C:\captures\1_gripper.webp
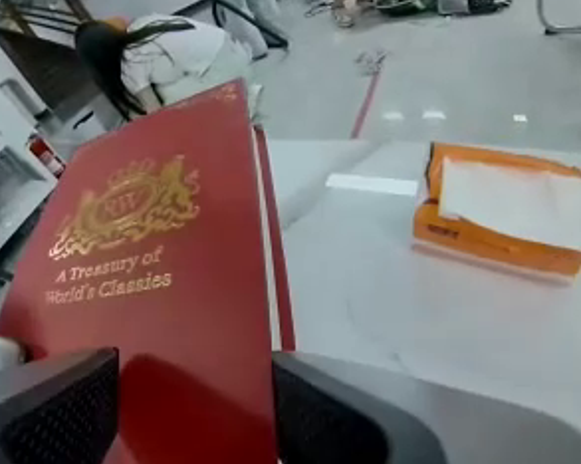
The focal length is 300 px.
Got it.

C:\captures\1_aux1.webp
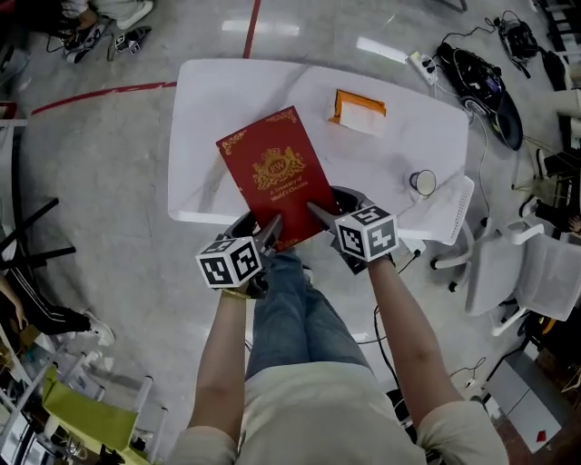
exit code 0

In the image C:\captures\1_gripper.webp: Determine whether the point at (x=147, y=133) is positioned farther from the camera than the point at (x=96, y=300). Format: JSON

{"estimate": true}

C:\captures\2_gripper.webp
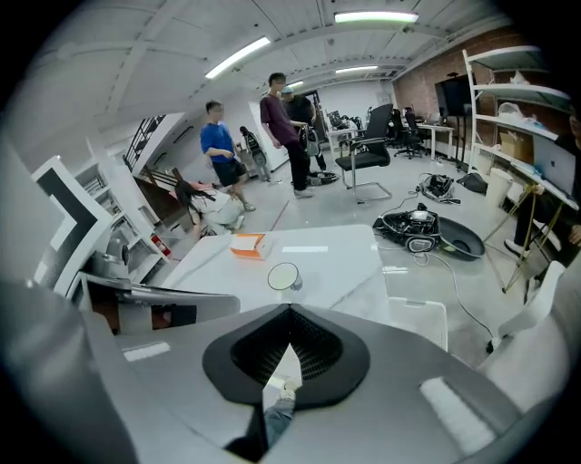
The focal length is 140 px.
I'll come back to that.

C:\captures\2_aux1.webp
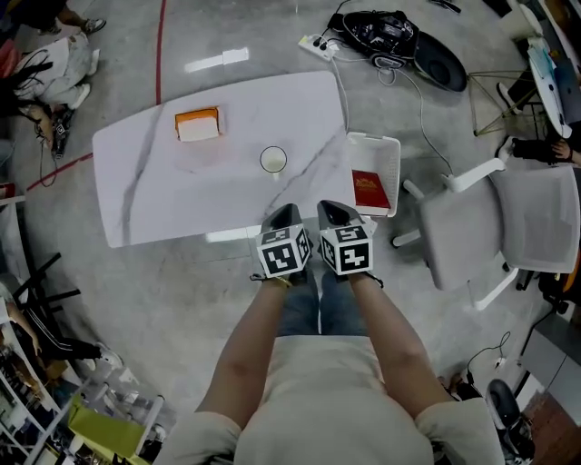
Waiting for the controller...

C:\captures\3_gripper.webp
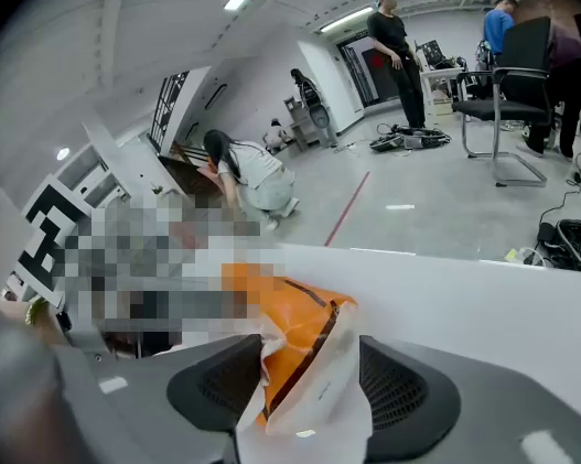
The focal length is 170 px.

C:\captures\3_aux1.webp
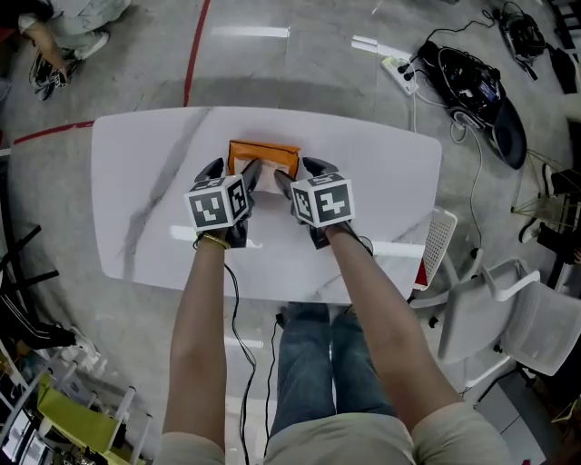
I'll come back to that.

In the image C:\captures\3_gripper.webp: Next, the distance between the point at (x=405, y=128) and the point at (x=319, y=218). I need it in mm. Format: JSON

{"estimate_mm": 1359}

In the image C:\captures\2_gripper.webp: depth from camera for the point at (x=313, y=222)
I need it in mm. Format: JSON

{"estimate_mm": 1350}

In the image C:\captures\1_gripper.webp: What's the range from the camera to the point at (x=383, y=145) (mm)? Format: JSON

{"estimate_mm": 416}

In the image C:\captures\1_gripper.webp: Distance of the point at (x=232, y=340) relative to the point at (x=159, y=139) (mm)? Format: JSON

{"estimate_mm": 120}

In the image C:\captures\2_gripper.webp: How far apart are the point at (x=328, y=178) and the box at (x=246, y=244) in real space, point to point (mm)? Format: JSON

{"estimate_mm": 1970}

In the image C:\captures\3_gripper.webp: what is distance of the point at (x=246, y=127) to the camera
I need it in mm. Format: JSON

{"estimate_mm": 4308}

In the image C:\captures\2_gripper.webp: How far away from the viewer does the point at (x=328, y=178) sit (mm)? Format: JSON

{"estimate_mm": 2040}

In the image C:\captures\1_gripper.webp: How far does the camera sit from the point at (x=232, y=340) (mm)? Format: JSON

{"estimate_mm": 108}

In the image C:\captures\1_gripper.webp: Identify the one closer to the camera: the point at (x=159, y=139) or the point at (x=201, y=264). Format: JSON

{"estimate": "point at (x=201, y=264)"}

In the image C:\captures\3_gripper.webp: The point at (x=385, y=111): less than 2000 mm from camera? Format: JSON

{"estimate": false}

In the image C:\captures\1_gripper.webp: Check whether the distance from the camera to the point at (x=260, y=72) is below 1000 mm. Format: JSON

{"estimate": false}

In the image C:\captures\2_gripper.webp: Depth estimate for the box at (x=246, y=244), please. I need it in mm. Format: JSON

{"estimate_mm": 482}

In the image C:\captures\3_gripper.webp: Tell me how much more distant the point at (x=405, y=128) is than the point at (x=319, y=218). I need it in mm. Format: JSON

{"estimate_mm": 197}

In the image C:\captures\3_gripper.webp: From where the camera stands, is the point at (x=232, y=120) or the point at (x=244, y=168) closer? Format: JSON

{"estimate": "point at (x=244, y=168)"}

